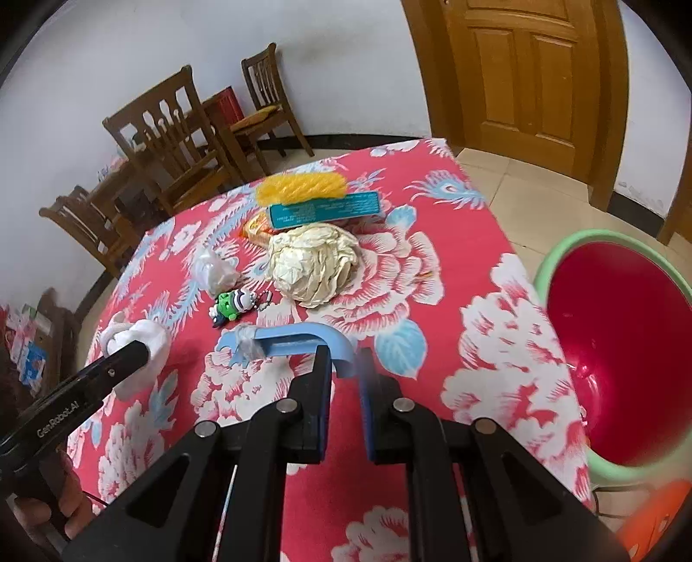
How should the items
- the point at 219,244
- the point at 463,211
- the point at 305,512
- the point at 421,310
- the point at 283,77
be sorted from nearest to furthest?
the point at 305,512 → the point at 421,310 → the point at 463,211 → the point at 219,244 → the point at 283,77

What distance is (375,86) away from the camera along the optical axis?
1155mm

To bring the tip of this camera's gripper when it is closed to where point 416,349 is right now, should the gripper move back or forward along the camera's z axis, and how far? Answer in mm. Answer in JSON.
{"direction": "forward", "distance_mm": 27}

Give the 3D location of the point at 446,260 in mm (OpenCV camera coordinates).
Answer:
(79, -20, 192)

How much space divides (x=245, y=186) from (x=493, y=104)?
1363 millimetres

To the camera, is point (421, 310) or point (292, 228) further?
point (292, 228)

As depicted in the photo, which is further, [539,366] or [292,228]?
[292,228]

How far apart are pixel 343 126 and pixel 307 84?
15.71 inches

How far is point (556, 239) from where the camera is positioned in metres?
0.780

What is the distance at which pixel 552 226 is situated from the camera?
81.9cm

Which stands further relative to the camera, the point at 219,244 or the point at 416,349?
the point at 219,244

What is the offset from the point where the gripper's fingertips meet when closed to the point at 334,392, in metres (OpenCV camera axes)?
(-0.007, 0.028, 0.025)

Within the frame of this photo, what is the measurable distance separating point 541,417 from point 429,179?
9.84 inches

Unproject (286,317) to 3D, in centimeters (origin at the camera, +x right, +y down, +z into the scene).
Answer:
(-4.5, 2.4, 20.2)

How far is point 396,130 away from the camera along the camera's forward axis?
4.381ft

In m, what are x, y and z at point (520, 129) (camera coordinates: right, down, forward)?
(0.927, -0.824, 0.986)

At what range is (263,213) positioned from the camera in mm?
269

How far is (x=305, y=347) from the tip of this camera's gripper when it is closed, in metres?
0.023

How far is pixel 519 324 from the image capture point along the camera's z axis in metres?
0.142

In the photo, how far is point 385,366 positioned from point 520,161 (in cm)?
154.3

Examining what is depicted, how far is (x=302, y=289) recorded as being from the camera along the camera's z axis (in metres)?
0.180

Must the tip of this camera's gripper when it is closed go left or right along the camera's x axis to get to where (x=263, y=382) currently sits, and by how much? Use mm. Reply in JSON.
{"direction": "left", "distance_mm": 57}

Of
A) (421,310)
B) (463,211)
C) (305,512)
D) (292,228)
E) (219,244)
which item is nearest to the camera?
(305,512)

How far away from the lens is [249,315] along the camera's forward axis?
0.215 m

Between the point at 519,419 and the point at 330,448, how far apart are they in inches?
4.30

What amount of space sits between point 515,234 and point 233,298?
1.017m

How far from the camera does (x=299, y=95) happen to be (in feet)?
4.858
